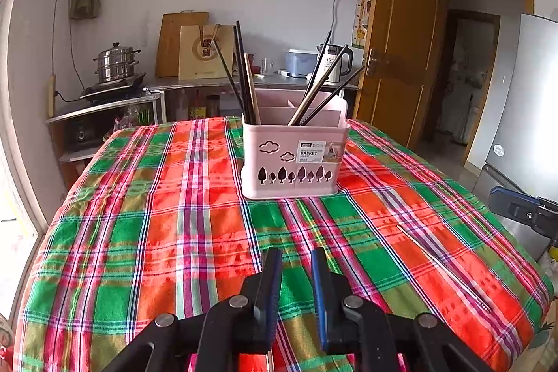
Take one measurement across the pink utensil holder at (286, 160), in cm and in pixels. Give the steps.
Actual span ~ 13.9 cm
Edges: (243, 143), (344, 147)
Apparent span = sqrt((344 - 243)**2 + (147 - 143)**2) = 101 px
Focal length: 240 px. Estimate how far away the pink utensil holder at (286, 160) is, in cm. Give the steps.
Depth = focal length * actual span / apparent span = 240 * 13.9 / 101 = 33.0 cm
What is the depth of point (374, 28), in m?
1.155
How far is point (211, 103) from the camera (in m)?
1.408
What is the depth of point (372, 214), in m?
0.342
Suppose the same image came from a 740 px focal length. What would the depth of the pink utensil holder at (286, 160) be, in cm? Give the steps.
Depth = focal length * actual span / apparent span = 740 * 13.9 / 101 = 101.8 cm
